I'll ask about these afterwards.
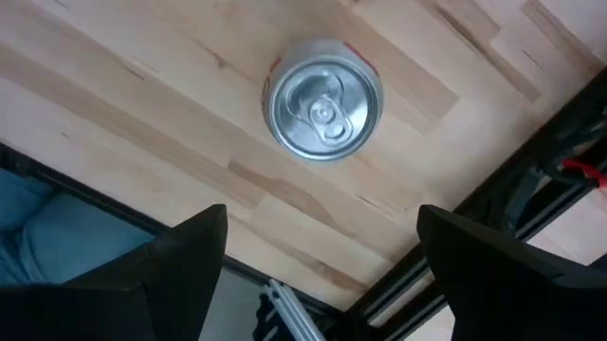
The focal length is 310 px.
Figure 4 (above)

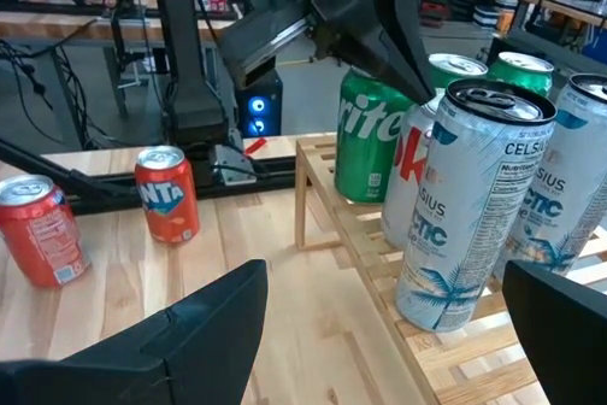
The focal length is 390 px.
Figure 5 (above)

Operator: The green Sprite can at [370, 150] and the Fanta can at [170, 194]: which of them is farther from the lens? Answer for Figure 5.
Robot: the Fanta can
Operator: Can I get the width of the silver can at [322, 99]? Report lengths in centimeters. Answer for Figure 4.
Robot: about 6.1 cm
